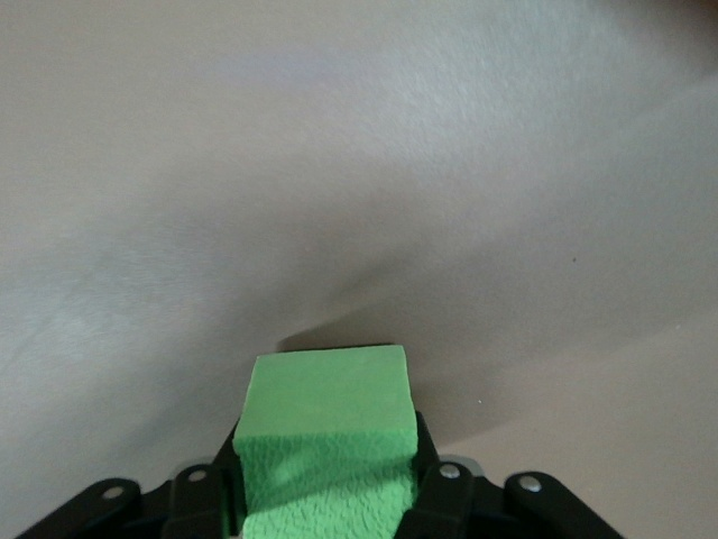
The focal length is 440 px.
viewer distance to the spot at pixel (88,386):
19.3 cm
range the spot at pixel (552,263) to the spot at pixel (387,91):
9.5 cm
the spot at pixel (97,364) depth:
19.1 cm
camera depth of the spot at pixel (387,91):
16.3 cm
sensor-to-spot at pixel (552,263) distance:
17.8 cm
